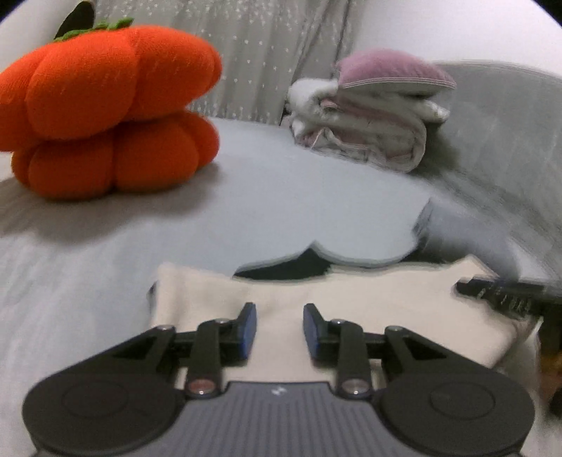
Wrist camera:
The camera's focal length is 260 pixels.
So how far away from us is the orange pumpkin cushion located at (105, 105) in this picture?
177 mm
Find the depth of the spot at (497, 266).
291 mm
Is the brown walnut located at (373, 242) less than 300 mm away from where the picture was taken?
brown walnut not visible
